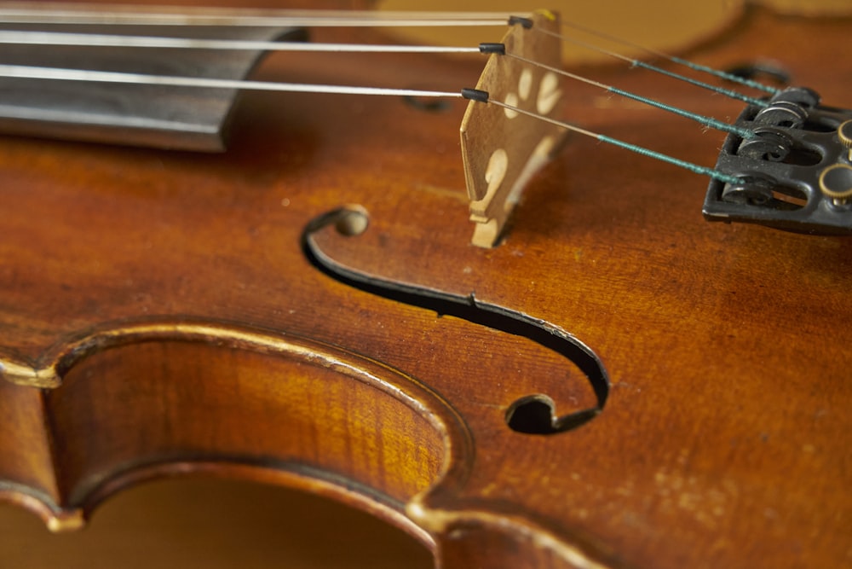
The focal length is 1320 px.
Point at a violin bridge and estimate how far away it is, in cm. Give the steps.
Position in the image: (507, 129)
Edges: (478, 245), (543, 11)
Size in pixels = √((543 - 478)² + (245 - 11)²) = 243 px
True size ≈ 4.1 cm
Depth = focal length · true size / size in pixels = 1320 · 4.1 / 243 = 22.3 cm
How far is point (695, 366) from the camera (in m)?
0.20
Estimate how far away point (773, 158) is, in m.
0.20
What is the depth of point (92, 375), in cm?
22.6
